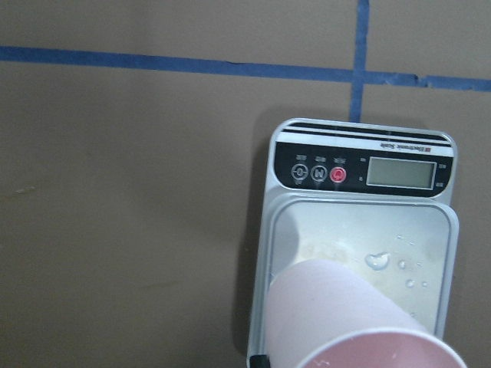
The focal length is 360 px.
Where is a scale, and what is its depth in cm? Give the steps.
Location: (358, 193)
Opposite edges: (259, 241), (453, 259)
Size in the image = √((453 - 259)² + (259 - 241)²) = 195 px
Real size ≈ 14.8 cm
Depth = focal length × real size / size in the image = 360 × 14.8 / 195 = 27.3 cm
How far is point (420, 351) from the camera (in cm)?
17.1
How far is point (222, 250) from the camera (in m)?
0.28
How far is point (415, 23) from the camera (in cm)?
27.7
